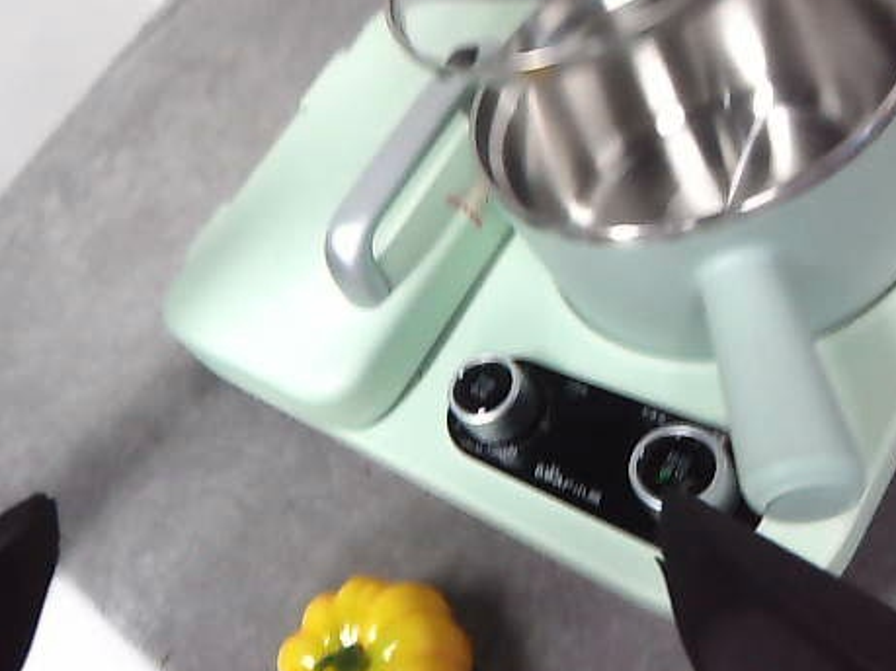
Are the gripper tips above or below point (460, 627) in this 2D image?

The gripper tips appear above point (460, 627) in the 2D image.

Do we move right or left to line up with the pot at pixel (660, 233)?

Right, judging by the image.

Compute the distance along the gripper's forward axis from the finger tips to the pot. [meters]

Looks like 0.172 meters.

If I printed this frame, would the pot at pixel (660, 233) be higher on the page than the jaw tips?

Yes.

